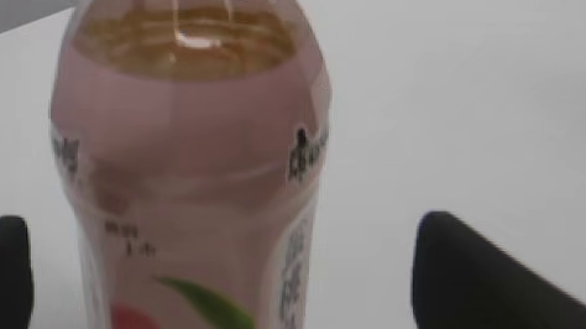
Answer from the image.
To have my jaws aim straight at the bottle at x=191, y=95, which way in my camera view: up or down?
a) up
b) down

a)

How much lateral travel brings the tool tip in line with the bottle at x=191, y=95?

0.6 centimeters left.

